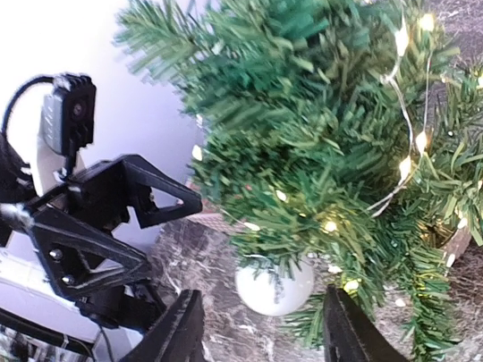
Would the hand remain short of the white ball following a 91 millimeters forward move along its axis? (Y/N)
N
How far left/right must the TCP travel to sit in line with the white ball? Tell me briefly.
5 millimeters right, approximately.
